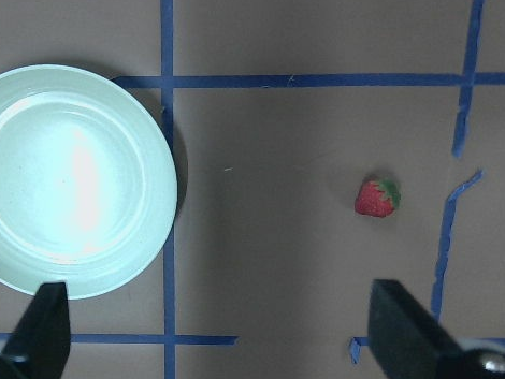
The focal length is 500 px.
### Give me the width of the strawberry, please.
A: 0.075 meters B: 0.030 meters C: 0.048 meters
B

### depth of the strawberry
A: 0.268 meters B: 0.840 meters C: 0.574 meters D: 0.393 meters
D

